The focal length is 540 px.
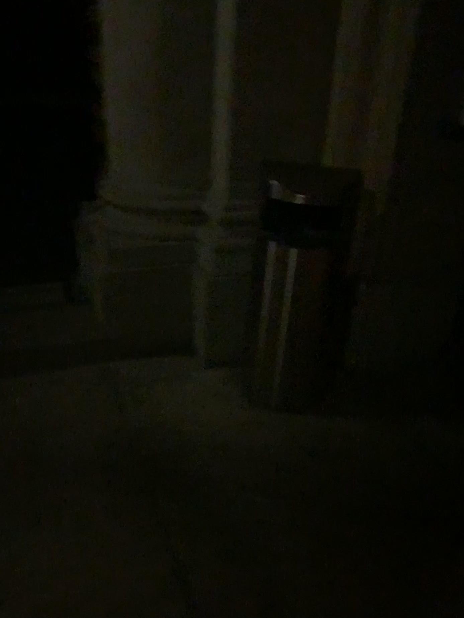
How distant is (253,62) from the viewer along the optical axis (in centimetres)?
228

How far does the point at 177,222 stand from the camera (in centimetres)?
261

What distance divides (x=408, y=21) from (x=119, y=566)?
222cm

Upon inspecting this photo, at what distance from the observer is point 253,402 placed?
2.40 m

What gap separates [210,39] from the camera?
227cm

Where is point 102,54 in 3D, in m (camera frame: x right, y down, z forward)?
(-0.57, -1.12, 2.34)

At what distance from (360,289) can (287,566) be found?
136 centimetres

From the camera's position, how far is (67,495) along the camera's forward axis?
1893 millimetres

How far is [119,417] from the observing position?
2.29 metres

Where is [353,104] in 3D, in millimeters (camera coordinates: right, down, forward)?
(517, -873, 2282)

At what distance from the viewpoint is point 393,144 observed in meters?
2.33

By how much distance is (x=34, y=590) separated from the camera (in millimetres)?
1567

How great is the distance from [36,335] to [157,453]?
3.09 feet

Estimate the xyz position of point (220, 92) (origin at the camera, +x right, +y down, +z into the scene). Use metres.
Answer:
(-0.05, -0.93, 2.28)

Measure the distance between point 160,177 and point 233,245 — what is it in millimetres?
487

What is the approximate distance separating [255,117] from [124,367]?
1.33 metres

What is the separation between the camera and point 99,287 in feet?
8.27

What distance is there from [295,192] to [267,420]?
0.99 metres
